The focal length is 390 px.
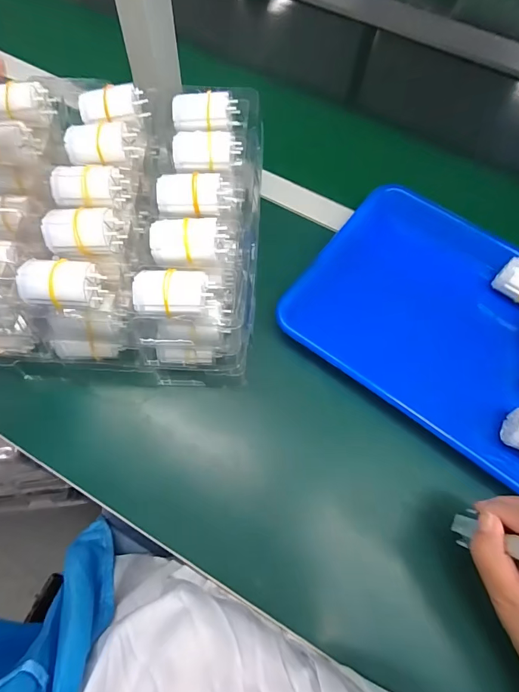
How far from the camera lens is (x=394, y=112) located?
1325mm

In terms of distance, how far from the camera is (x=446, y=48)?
3.753 ft

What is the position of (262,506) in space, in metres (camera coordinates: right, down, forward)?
(0.002, 0.197, 0.460)

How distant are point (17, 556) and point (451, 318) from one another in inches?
50.46

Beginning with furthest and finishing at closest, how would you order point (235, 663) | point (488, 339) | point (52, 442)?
1. point (488, 339)
2. point (52, 442)
3. point (235, 663)

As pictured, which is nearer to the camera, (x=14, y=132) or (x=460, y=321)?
(x=14, y=132)

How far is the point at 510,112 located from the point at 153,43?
1426 millimetres

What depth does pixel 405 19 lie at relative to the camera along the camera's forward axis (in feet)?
3.700

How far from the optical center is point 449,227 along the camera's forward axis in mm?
475

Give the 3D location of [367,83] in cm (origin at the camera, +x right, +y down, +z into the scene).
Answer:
(34.1, -83.1, 128.0)

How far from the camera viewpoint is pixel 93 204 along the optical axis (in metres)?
0.359

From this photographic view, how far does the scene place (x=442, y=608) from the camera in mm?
348

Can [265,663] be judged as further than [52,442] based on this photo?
No

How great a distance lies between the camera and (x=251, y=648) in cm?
22.4

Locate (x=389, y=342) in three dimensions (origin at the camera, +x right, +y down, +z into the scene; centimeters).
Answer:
(17.0, -0.2, 51.7)

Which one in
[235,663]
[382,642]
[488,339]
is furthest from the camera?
[488,339]

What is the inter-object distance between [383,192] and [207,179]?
0.235 meters

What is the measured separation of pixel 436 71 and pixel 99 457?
4.608ft

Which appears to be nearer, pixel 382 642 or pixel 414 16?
pixel 382 642

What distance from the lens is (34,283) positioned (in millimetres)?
314

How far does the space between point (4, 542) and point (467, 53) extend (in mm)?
1912

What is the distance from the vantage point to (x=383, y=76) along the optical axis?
4.100 feet

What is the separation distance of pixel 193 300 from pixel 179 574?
0.251 m
